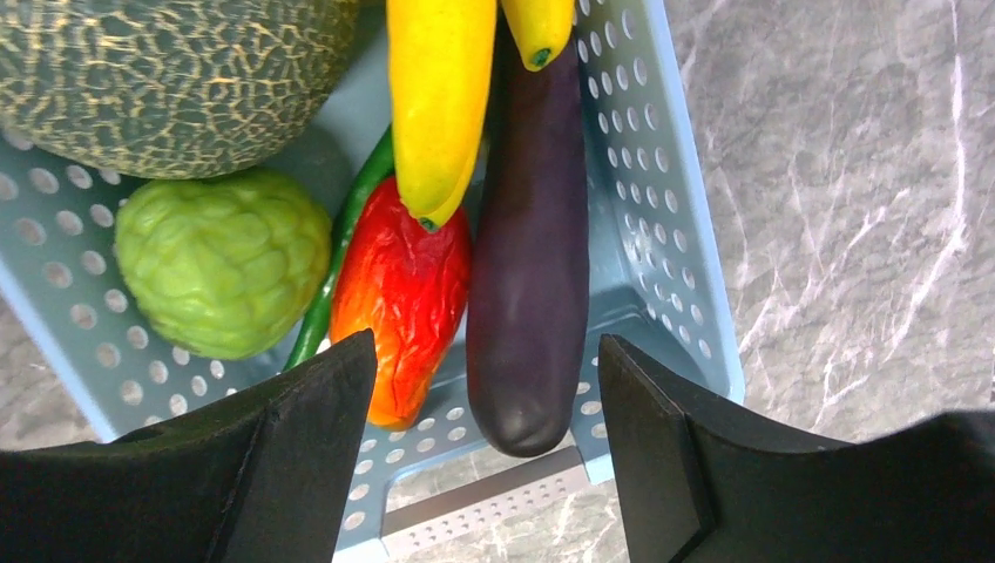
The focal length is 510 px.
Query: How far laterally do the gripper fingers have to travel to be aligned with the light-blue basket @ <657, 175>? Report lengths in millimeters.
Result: right by 59
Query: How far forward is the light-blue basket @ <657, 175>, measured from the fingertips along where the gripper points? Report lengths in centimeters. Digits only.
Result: 6.4
